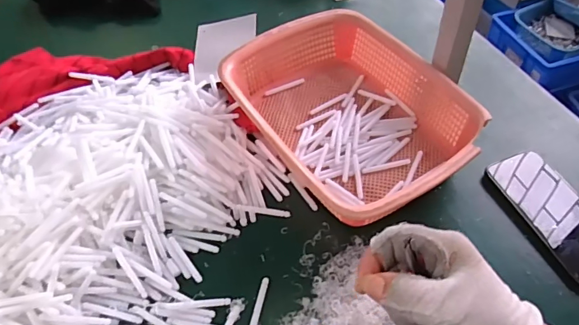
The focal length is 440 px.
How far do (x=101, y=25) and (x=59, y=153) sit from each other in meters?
0.339

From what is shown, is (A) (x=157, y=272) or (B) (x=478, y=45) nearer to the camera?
(A) (x=157, y=272)

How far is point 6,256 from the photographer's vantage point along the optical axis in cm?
43.8

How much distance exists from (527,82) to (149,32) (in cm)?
59.3

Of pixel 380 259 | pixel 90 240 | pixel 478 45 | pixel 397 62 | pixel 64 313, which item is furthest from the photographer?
pixel 478 45

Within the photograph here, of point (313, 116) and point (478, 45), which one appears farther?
point (478, 45)

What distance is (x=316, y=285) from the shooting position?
1.388 ft

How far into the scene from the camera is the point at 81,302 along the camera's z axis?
1.450 ft

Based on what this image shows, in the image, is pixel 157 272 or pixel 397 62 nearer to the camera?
pixel 157 272

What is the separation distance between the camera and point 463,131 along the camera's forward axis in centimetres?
48.9

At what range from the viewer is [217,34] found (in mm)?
641

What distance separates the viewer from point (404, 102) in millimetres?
564

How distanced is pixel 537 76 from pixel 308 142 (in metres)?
1.011

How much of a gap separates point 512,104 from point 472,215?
189 millimetres

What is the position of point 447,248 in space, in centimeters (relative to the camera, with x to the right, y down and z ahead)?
(10.4, 5.6, 28.0)

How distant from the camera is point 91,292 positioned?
1.458ft

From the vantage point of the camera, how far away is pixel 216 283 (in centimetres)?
45.0

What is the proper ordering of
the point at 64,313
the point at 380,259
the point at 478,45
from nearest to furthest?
the point at 380,259 → the point at 64,313 → the point at 478,45

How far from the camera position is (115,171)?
0.499 m

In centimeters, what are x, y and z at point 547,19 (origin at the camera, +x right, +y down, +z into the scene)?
(83.3, -46.1, 131.0)

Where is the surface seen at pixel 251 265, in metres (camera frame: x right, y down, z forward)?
(-0.036, 0.105, 0.460)

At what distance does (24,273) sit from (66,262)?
35 mm

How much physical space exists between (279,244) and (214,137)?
155mm
